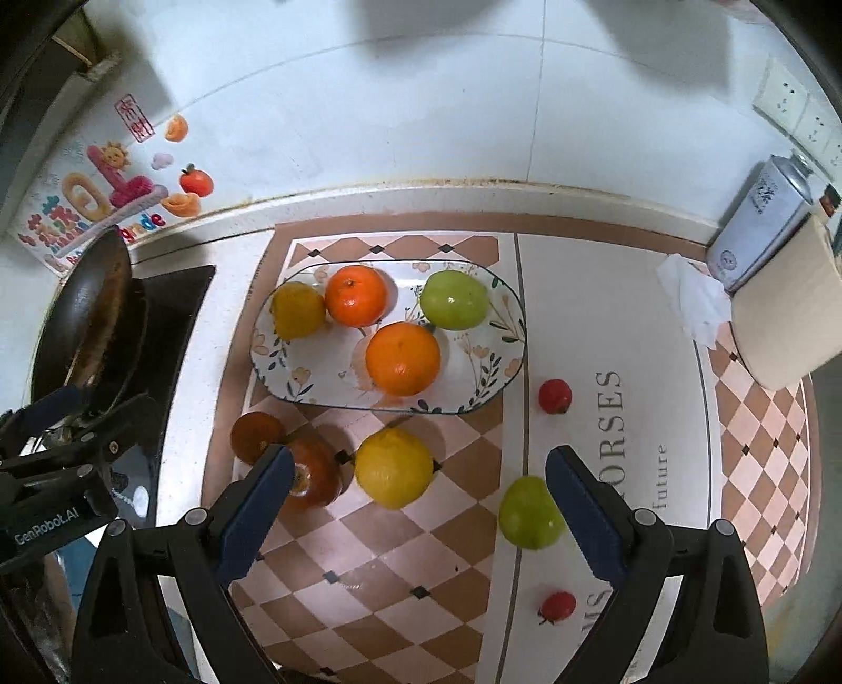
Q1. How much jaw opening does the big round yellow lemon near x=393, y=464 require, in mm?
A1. Roughly 59 millimetres

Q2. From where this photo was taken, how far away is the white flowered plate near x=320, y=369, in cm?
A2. Roughly 31.3 centimetres

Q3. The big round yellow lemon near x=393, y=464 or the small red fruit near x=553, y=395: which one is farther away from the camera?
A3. The small red fruit

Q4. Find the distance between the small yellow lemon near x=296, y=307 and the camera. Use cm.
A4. Roughly 28.9 centimetres

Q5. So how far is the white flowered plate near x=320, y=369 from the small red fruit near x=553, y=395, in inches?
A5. Roughly 8.7 inches

